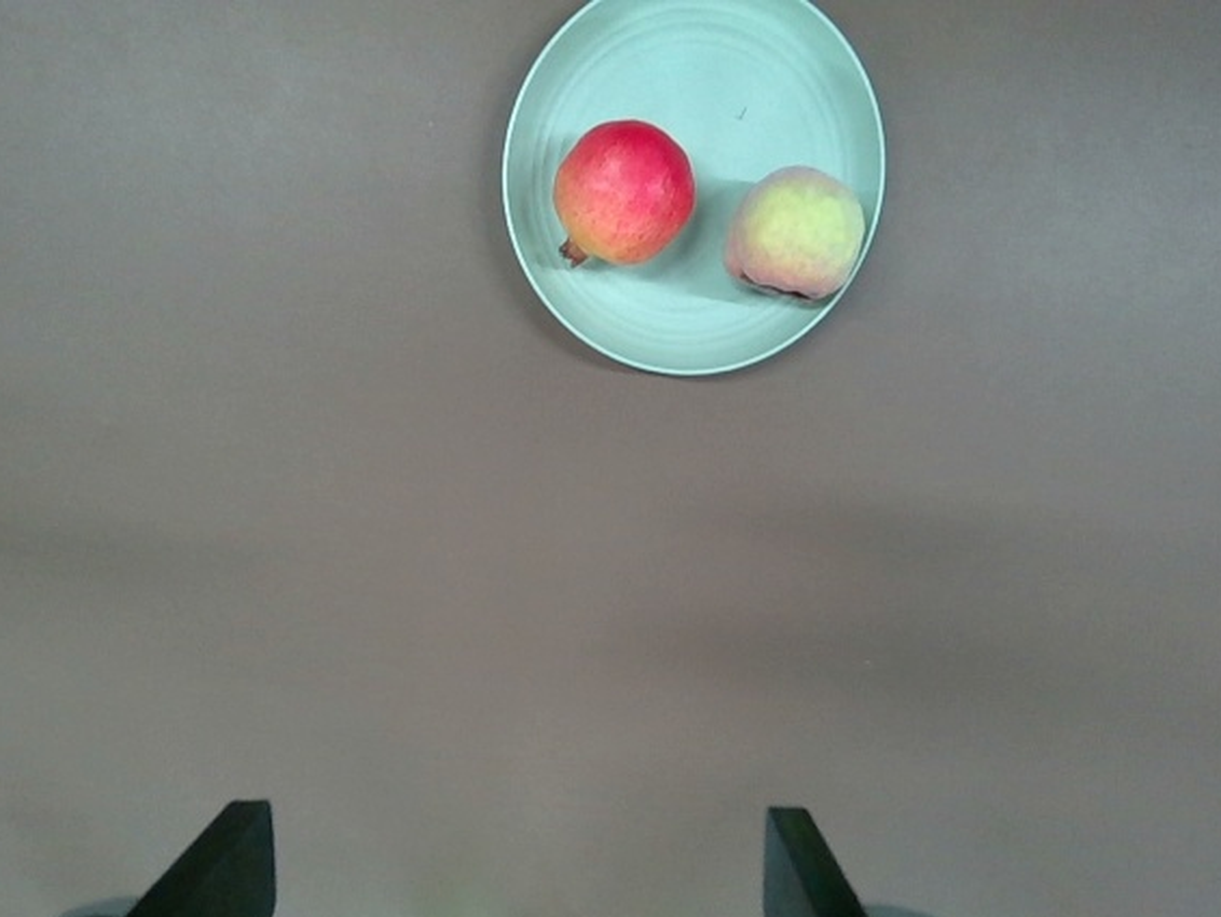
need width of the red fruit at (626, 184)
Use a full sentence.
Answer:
The span of the red fruit at (626, 184) from edge to edge is 0.076 m.
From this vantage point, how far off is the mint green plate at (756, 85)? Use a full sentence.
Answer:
Relative to the camera, the mint green plate at (756, 85) sits at a depth of 0.492 m.
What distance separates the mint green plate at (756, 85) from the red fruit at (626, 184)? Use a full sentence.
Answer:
The mint green plate at (756, 85) and the red fruit at (626, 184) sit about 0.121 m from each other.
